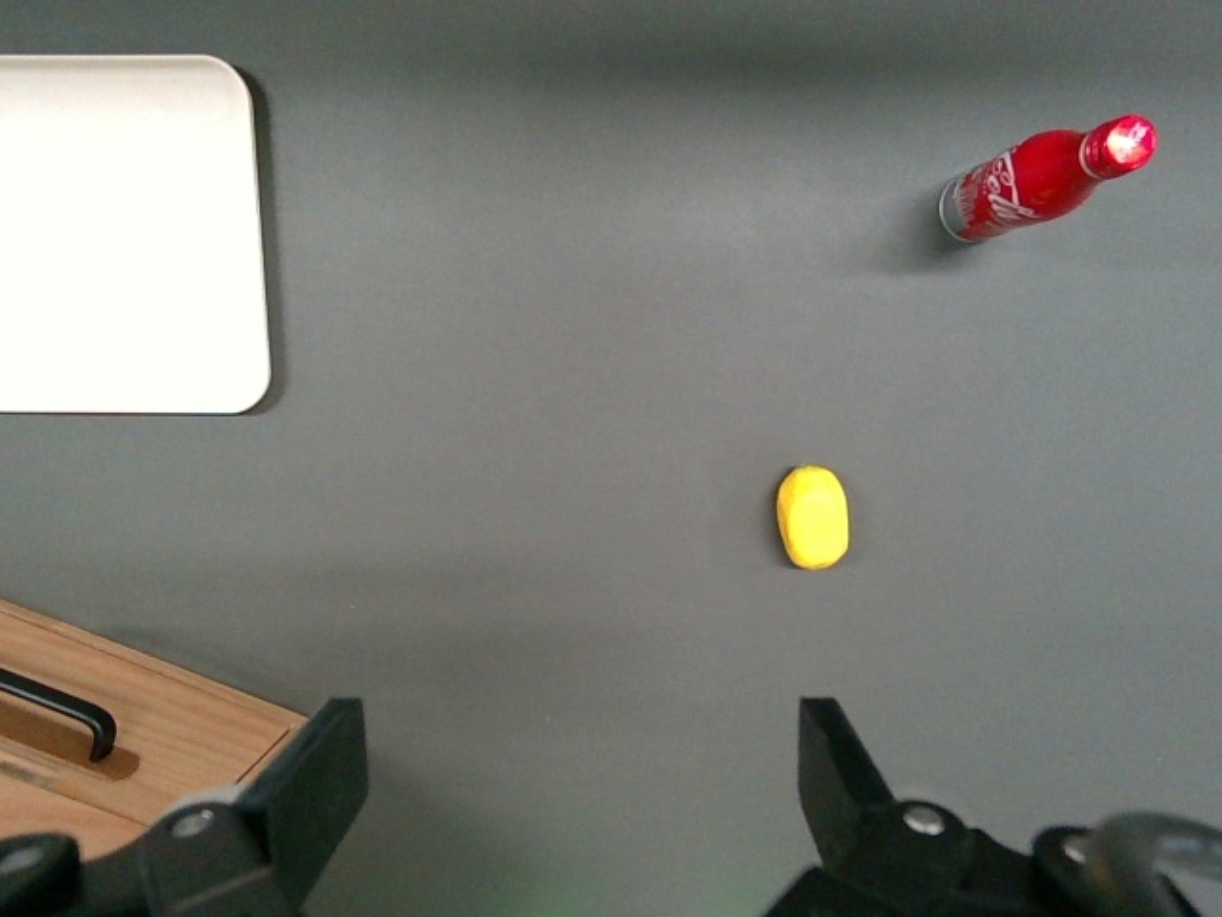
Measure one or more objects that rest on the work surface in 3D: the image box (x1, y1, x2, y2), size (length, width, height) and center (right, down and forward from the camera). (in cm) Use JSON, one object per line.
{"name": "red bottle", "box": [939, 115, 1157, 243], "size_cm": [4.6, 4.1, 18.3], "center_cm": [25.7, -16.8, 45.8]}
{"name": "yellow oval object", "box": [777, 466, 850, 569], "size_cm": [7.1, 4.9, 4.6], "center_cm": [15.3, 4.3, 56.3]}

